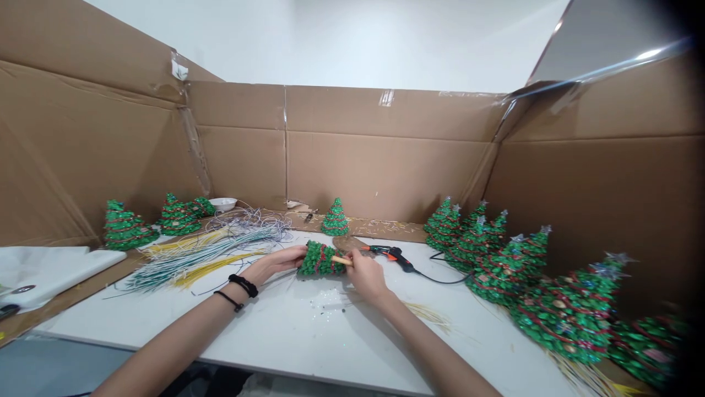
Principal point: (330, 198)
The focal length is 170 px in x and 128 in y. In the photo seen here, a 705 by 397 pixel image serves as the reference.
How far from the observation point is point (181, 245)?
1.558 ft

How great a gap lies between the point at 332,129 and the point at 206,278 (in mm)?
676

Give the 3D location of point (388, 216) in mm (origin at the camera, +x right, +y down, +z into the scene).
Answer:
(259, 105, 783)

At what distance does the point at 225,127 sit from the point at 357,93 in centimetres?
48.8

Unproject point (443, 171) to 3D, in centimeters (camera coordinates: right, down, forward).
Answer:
(42.7, -13.9, 66.2)

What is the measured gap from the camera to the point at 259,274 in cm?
34.7

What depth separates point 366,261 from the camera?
0.352 meters

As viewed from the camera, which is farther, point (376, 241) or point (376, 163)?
point (376, 163)

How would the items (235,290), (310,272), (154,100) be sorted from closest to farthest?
(235,290), (310,272), (154,100)

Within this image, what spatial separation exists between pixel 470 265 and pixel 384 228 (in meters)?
0.295

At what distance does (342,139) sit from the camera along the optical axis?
0.642 meters

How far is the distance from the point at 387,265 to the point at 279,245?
31.9cm

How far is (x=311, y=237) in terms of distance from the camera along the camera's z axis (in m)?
0.605

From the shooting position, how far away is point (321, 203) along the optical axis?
78.2 cm

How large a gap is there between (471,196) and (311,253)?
0.707 meters

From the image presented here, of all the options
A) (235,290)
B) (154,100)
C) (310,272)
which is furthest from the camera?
(154,100)

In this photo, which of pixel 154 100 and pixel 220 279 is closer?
pixel 220 279

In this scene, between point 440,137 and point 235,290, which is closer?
point 235,290

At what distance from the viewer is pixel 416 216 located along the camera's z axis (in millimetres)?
774

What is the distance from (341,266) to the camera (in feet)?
1.342

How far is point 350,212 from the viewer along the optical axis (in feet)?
2.557

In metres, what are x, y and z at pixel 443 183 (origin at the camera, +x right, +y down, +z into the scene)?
(0.441, -0.078, 0.686)

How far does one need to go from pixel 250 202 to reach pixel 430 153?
792 millimetres
